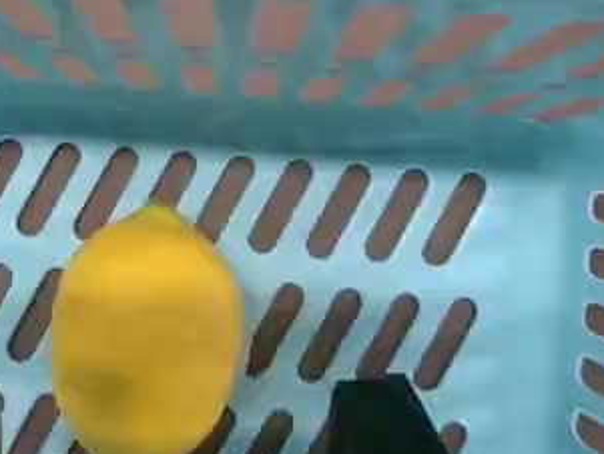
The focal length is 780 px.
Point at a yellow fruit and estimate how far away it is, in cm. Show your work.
Position in the image: (145, 336)
Opposite edges: (60, 415), (228, 266)
Apparent size = √((228 - 60)² + (415 - 266)²) = 225 px
Physical size ≈ 7.1 cm
Depth = focal length · physical size / apparent size = 780 · 7.1 / 225 = 24.6 cm
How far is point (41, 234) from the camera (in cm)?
29.1
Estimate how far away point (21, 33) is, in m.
0.196
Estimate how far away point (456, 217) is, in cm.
29.1
